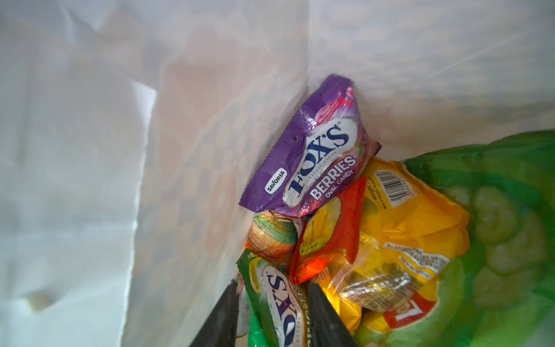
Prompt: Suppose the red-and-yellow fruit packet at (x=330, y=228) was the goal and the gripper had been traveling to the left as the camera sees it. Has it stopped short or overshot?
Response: overshot

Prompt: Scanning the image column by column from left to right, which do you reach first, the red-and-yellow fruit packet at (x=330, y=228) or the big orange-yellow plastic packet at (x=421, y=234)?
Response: the red-and-yellow fruit packet

